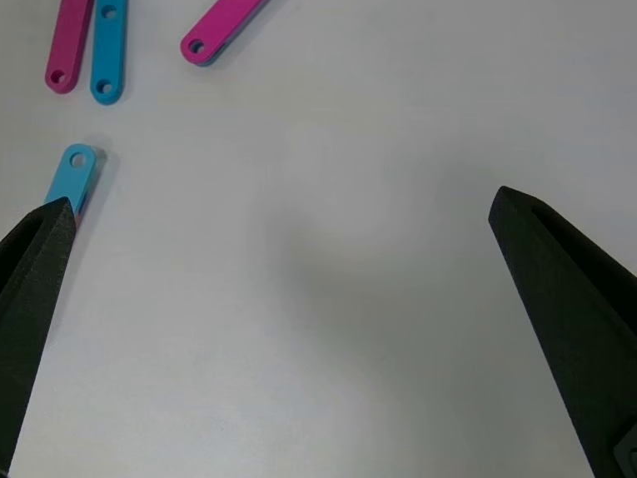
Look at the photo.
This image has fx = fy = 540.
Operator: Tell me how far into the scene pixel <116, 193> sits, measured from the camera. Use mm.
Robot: Approx. 299 mm
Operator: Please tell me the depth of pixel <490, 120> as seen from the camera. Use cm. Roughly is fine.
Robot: Approx. 31 cm
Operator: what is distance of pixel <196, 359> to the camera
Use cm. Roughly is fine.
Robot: Approx. 28 cm
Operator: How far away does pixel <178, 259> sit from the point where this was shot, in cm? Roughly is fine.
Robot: Approx. 29 cm
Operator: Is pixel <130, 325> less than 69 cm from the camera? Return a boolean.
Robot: True
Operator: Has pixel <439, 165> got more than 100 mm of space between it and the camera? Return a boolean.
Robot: True
